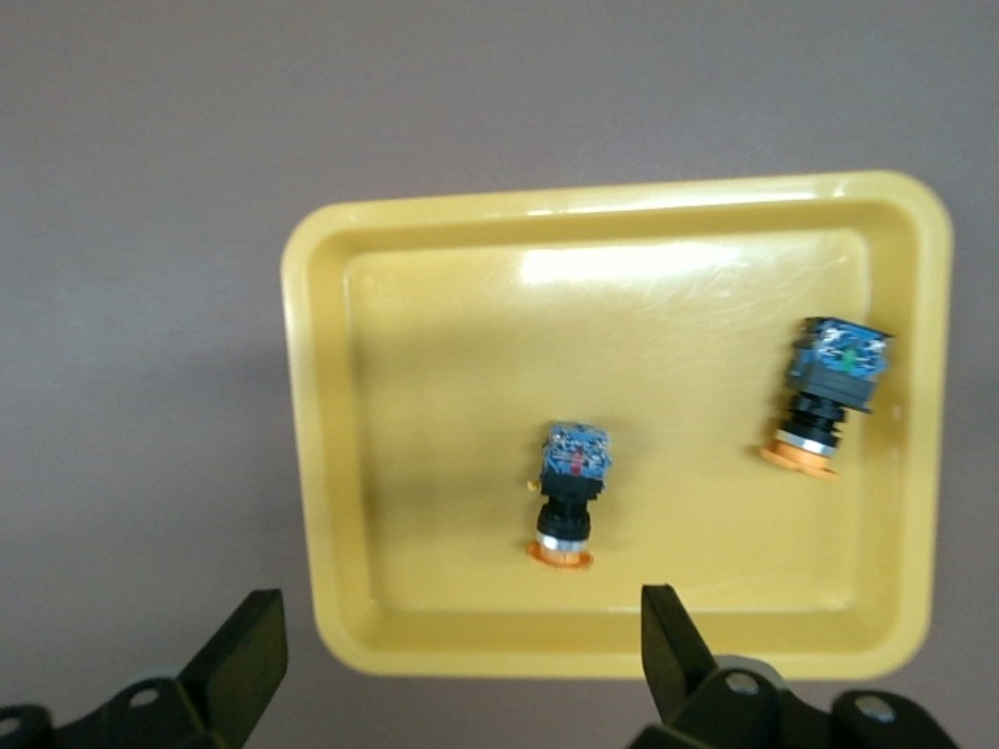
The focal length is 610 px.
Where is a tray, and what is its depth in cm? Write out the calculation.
Location: (439, 392)
Endpoints: (295, 425), (940, 425)
Size in pixels = 940 - 295 = 645 px
Physical size ≈ 33.3 cm
Distance from the camera = focal length × physical size / size in pixels = 610 × 33.3 / 645 = 31.5 cm
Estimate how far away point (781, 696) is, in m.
0.10
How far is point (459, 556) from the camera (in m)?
0.36
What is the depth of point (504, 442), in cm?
34.8
